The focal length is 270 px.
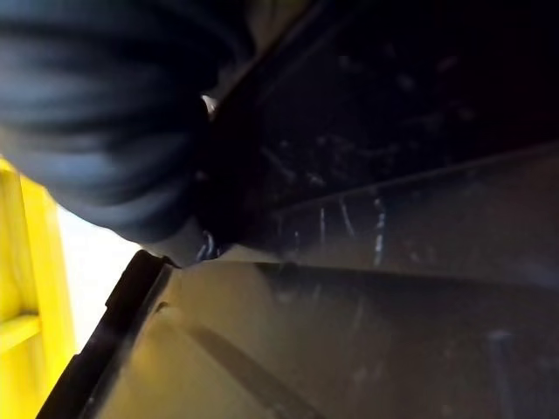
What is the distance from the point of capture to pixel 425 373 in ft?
0.14

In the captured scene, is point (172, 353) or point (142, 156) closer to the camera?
point (142, 156)

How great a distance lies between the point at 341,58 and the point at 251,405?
8.9cm

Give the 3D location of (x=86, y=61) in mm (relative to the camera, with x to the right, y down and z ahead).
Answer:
(-32, -29, 50)

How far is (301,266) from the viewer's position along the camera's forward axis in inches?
2.92

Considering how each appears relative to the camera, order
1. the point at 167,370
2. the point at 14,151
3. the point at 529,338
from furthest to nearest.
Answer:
the point at 167,370, the point at 14,151, the point at 529,338

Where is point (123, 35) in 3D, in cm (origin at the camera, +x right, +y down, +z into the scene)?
(-2.6, -3.4, 5.0)

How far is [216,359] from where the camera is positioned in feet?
0.25

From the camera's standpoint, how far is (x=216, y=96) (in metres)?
0.09

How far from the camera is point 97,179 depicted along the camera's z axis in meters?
0.06

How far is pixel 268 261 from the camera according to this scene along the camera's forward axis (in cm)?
8.4

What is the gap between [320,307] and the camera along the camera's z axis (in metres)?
0.06

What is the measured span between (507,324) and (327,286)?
3.3 centimetres

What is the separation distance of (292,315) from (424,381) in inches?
1.24

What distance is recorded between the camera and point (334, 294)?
2.45 inches

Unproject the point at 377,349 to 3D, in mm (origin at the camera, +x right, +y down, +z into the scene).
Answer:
(20, 23, 50)

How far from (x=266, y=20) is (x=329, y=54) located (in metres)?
0.02

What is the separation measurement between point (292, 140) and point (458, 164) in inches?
1.69

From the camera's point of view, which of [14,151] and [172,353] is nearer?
[14,151]

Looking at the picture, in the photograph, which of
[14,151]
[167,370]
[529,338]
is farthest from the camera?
[167,370]

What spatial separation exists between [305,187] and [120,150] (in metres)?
0.05

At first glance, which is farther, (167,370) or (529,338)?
(167,370)

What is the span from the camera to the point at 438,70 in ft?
0.20
